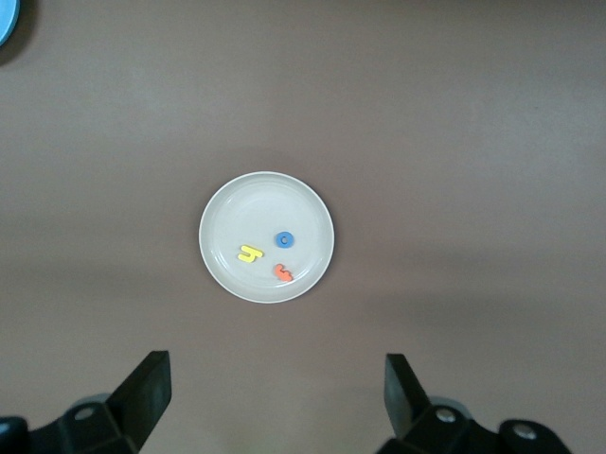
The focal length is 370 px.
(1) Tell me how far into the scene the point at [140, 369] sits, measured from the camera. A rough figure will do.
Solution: 13 cm.
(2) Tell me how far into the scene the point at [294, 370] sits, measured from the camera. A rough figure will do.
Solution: 61 cm.
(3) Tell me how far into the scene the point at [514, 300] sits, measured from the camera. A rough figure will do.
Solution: 57 cm.
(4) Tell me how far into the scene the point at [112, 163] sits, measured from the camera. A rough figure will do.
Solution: 55 cm.
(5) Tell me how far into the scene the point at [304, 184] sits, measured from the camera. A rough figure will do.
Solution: 52 cm.
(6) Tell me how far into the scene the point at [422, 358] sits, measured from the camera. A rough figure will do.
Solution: 60 cm.
